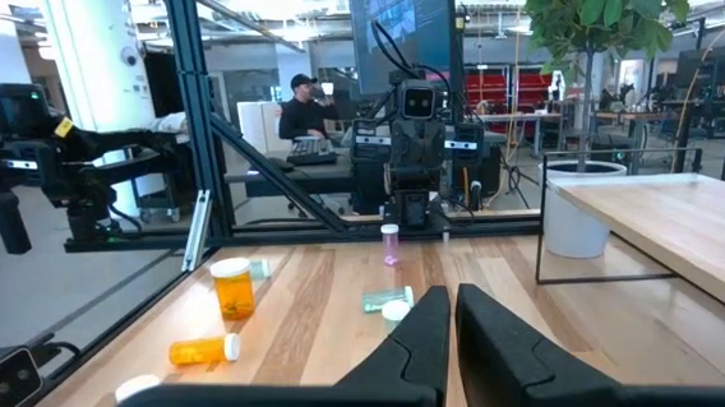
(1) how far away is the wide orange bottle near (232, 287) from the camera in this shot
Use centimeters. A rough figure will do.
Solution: 49 centimeters
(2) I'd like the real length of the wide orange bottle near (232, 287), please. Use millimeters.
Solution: 75 millimeters
